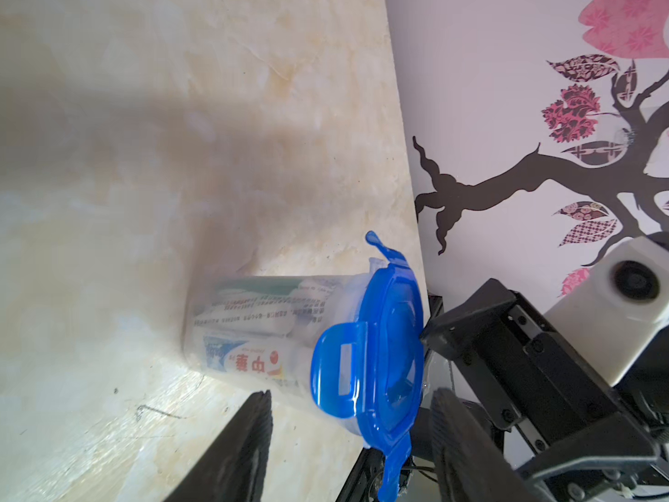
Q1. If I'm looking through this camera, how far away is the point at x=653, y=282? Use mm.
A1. 155 mm

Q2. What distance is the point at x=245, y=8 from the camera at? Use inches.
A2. 10.5 in

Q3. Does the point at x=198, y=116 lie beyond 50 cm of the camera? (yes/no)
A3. no

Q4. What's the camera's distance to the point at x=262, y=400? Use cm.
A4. 9.1 cm

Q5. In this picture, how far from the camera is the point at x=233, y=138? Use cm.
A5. 25.6 cm

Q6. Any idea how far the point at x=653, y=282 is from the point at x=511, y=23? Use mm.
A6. 545 mm

